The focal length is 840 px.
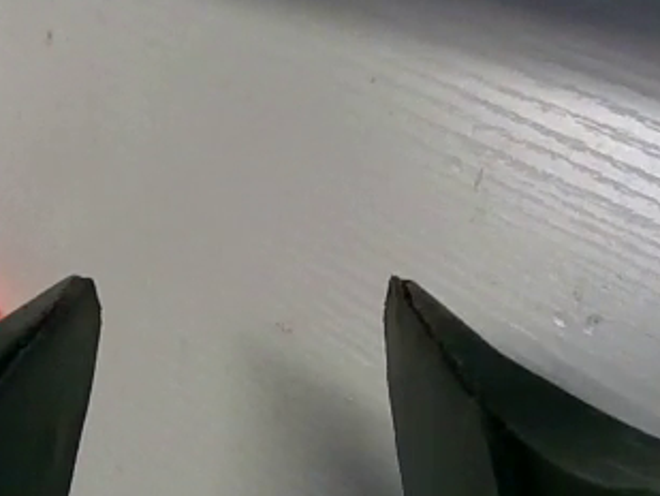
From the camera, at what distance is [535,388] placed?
0.099 m

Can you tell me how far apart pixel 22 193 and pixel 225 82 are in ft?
0.271

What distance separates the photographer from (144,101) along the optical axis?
0.245m

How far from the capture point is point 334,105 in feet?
0.711

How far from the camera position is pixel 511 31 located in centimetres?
19.7

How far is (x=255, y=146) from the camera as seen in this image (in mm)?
227

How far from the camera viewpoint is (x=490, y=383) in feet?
0.325

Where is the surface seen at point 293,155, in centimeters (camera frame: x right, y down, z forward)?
(-1.0, -2.5, 22.1)

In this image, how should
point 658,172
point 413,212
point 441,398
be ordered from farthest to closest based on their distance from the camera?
point 413,212 > point 658,172 > point 441,398

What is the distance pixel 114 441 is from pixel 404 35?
13.9 cm

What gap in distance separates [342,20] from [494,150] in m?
0.055

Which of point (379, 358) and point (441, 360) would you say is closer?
point (441, 360)

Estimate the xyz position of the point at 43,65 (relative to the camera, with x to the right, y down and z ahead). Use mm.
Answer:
(-94, -60, 265)

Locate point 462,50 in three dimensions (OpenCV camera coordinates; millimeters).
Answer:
(32, -48, 202)

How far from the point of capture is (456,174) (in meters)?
0.201

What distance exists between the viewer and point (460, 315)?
0.651ft

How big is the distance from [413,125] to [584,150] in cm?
4.1

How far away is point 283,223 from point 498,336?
0.063 meters

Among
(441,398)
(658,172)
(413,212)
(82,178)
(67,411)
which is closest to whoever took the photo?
(441,398)

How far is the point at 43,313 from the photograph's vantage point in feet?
0.401

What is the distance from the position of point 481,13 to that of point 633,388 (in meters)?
0.092

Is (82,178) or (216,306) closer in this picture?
(216,306)

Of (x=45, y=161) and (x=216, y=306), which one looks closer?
(x=216, y=306)
